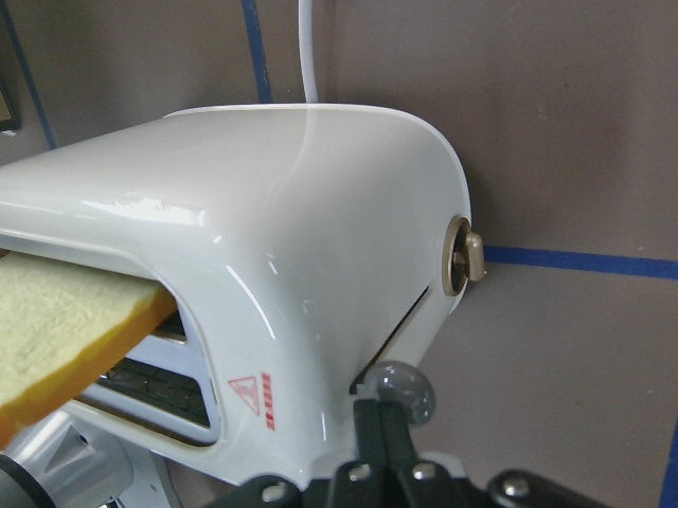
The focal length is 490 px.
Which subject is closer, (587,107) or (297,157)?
(297,157)

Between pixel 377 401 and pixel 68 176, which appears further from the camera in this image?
pixel 68 176

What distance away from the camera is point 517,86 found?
0.23 meters

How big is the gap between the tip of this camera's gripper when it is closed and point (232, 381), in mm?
52

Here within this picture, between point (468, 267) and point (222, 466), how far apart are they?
0.459 feet

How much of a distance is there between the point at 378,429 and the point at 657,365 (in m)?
0.20

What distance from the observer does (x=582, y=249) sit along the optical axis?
25.3cm

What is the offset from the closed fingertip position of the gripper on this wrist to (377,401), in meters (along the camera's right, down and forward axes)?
(0.000, -0.012, -0.002)

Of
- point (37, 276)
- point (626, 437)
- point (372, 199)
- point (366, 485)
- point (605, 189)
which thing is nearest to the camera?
point (366, 485)

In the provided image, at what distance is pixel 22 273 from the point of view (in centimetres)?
21.3

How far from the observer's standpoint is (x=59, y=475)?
1.793 ft

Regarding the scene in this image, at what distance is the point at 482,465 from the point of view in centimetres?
34.9

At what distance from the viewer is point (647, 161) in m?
0.22

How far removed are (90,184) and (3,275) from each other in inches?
2.88

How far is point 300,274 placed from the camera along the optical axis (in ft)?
0.50

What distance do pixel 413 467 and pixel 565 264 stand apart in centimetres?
18.3

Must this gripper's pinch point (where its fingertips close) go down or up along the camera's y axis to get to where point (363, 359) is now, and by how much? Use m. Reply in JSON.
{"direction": "up", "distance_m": 0.023}

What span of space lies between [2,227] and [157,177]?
7.3cm

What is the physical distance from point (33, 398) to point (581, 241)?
0.25 metres

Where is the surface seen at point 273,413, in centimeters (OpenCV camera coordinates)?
(-2.4, 5.4, 16.1)

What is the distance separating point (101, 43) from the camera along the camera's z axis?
0.35 metres

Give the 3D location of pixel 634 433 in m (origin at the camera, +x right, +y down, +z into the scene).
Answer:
(0.168, 0.106, 0.283)

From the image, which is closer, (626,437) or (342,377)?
(342,377)

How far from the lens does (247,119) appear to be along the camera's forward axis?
0.855 feet

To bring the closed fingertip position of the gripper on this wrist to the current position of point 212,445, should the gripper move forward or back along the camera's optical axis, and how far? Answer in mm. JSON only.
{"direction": "forward", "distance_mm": 39}

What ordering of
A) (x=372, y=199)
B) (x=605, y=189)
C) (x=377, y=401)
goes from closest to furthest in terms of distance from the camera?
(x=377, y=401) → (x=372, y=199) → (x=605, y=189)

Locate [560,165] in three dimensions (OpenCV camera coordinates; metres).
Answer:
(0.106, -0.042, 0.241)
